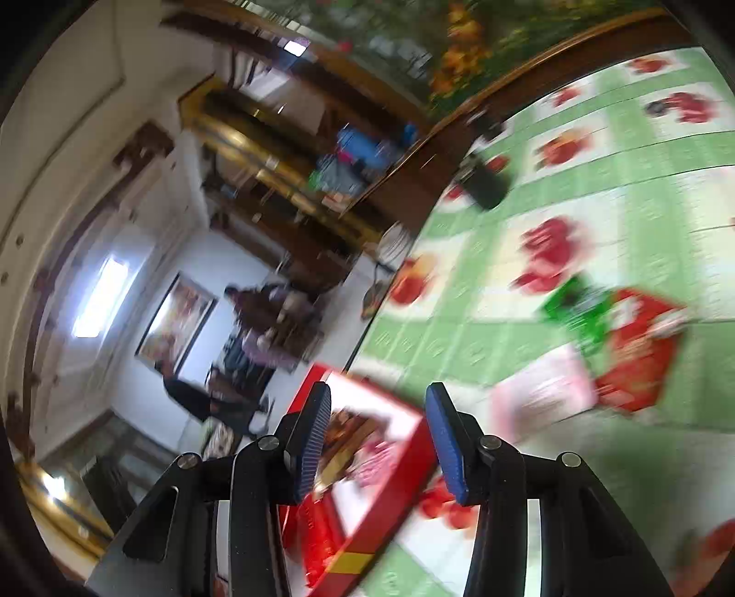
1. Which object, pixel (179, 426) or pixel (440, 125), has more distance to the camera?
pixel (179, 426)
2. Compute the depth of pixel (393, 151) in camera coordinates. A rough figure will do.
about 5 ft
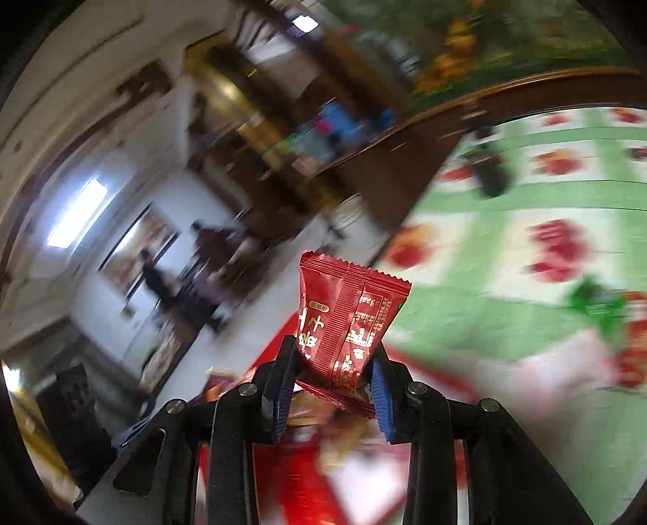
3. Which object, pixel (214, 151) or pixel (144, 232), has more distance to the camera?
pixel (144, 232)
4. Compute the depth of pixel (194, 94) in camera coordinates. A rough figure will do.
about 7 ft
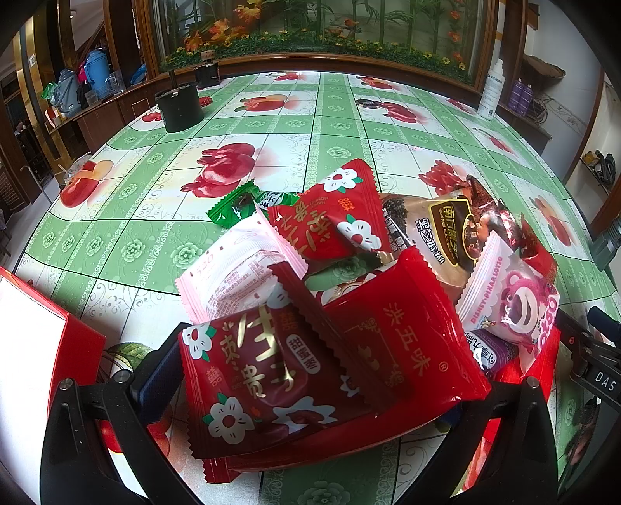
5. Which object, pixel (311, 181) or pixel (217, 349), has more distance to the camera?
pixel (311, 181)
